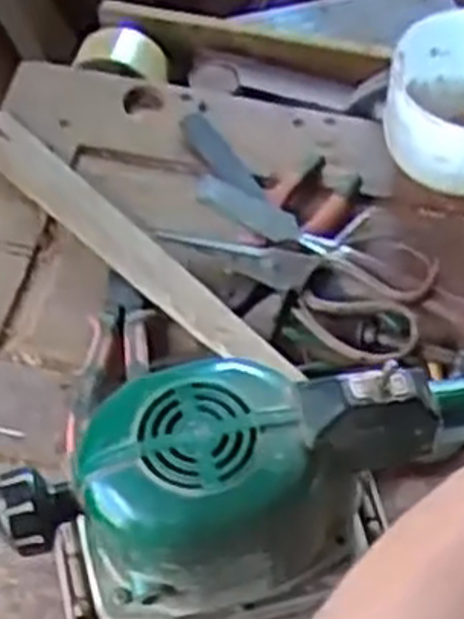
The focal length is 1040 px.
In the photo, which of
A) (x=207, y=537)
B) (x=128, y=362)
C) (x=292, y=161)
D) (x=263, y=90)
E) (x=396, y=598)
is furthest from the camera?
(x=263, y=90)

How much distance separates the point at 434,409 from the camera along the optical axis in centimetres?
55.4

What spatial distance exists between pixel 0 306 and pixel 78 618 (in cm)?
25.8

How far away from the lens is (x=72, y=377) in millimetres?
759

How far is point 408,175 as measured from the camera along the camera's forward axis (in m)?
0.82

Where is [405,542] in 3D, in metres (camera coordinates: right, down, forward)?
(0.058, 0.078, 0.339)

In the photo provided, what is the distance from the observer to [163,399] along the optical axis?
1.772ft

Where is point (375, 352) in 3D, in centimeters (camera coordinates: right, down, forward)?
(10.1, 3.0, 73.5)

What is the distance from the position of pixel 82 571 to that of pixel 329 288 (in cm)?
27.2

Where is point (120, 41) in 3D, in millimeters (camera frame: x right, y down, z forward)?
(-93, -226, 940)

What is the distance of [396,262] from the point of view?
0.76 metres

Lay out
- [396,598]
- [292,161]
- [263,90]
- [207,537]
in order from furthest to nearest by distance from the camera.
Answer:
[263,90]
[292,161]
[207,537]
[396,598]

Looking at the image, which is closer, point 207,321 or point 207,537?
point 207,537

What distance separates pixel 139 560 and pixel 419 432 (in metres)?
0.17

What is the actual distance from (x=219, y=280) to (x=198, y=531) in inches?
11.31

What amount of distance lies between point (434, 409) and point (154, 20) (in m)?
0.56

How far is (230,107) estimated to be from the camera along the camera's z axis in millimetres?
889

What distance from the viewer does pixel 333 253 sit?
30.28 inches

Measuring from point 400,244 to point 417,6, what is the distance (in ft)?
2.08

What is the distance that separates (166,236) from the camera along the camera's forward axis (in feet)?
2.63

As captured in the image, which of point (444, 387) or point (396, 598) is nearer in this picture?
point (396, 598)

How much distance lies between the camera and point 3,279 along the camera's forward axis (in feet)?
2.61

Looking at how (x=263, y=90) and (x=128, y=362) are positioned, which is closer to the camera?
(x=128, y=362)
